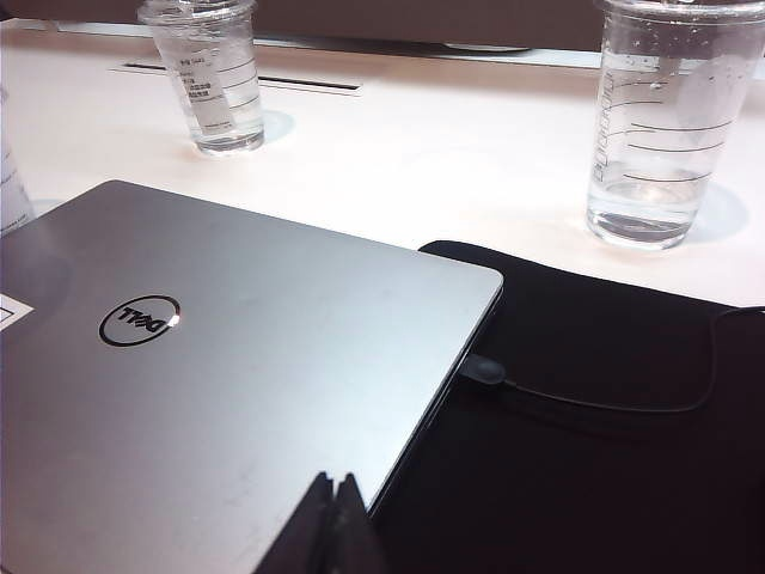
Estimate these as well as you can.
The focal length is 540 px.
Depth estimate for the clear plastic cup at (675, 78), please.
That's 279mm.
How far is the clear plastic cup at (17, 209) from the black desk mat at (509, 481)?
About 361mm, straight-line.
